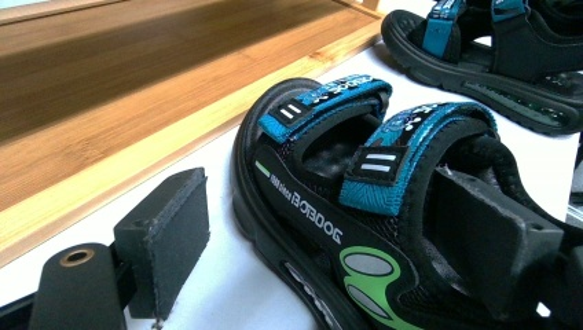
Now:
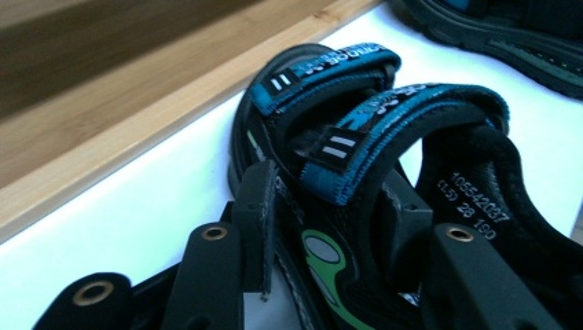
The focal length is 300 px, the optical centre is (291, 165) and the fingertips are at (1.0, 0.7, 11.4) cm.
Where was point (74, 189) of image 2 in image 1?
[79, 212]
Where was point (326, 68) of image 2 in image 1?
[331, 96]
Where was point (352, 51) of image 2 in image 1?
[350, 81]
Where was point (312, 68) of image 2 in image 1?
[318, 97]
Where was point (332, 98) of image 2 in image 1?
[338, 124]
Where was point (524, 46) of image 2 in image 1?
[495, 88]
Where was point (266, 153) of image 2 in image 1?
[283, 180]
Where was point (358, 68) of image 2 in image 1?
[358, 96]
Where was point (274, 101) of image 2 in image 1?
[287, 129]
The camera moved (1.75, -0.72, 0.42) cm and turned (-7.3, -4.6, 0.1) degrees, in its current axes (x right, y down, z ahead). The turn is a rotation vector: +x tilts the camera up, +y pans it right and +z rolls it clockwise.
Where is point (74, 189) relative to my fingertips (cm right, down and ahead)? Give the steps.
Same point in image 1: (79, 212)
Lens distortion: small
With the camera's turn undone = (79, 212) rotated by (7.3, 4.6, -0.1) degrees = (115, 172)
Shift in x = 115 − 74 = 41 px
Pixels from centre = 115 − 291 = -176 px
Depth = (focal length × move right − pixels from centre × move ahead) ÷ shift = (300 × 1.75 − (-176) × 0.42) ÷ 41 = (525 − (-73.92)) ÷ 41 = 598.92 ÷ 41 = 14.6 cm
Right of the camera = (x − centre x) × depth ÷ focal length = (74 − 291) × 14.6 ÷ 300 = -10.6 cm
Down from the camera = (y − centre y) × depth ÷ focal length = (189 − 165) × 14.6 ÷ 300 = 1.2 cm
From the fingertips = (right, down, depth) − fingertips = (-10.6, 1.2, 14.6) − (1.0, 0.7, 11.4) = (-11.6, 0.5, 3.2) cm
Between the fingers? no
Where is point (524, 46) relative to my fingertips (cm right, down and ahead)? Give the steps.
Same point in image 1: (495, 88)
Lens distortion: small
With the camera's turn undone = (495, 88) rotated by (7.3, 4.6, -0.1) degrees = (543, 39)
Shift in x = 543 − 524 = 19 px
Pixels from centre = 543 − 291 = 252 px
Depth = (focal length × move right − pixels from centre × move ahead) ÷ shift = (300 × 1.75 − 252 × 0.42) ÷ 19 = (525 − 105.84) ÷ 19 = 419.16 ÷ 19 = 22.1 cm
Right of the camera ≈ 17.4 cm
Down from the camera ≈ -8.9 cm
From the fingertips = (right, down, depth) − fingertips = (17.4, -8.9, 22.1) − (1.0, 0.7, 11.4) = (16.4, -9.6, 10.7) cm
Between the fingers? no
